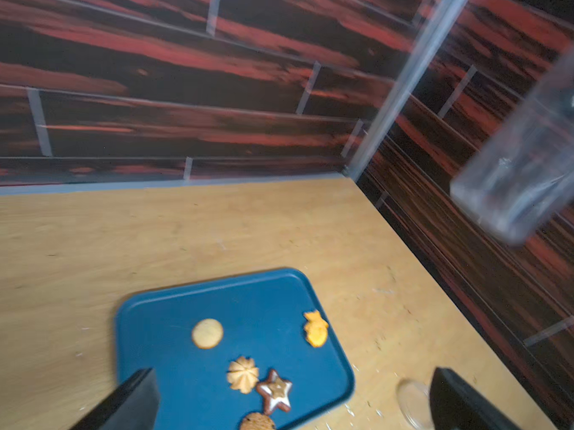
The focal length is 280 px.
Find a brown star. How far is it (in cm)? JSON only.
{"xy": [274, 389], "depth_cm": 37.9}
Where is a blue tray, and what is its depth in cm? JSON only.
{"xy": [257, 305], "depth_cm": 46.6}
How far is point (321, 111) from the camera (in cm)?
66.8
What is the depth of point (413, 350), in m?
0.528
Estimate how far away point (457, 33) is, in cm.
62.3
